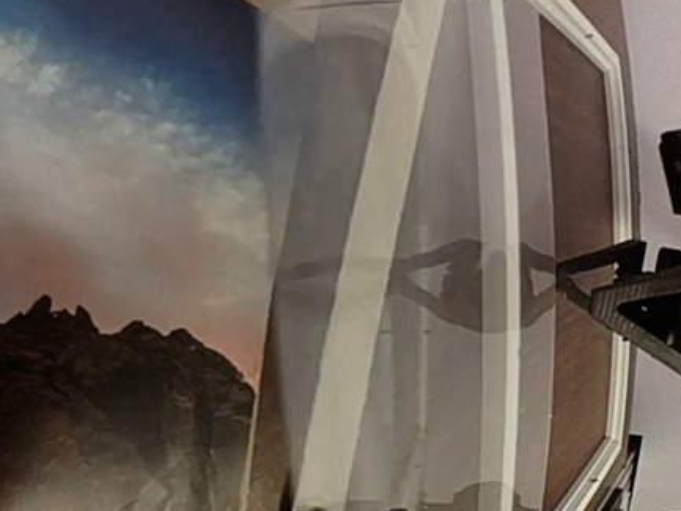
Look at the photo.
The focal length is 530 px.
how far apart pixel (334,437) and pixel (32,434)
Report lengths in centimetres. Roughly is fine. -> 11 cm
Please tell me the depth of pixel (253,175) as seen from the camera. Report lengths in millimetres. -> 151 mm
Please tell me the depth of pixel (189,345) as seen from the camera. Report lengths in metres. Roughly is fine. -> 0.13 m
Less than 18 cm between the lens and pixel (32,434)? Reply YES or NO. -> YES
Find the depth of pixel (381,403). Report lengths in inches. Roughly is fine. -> 8 in
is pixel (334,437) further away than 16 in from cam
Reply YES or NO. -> NO
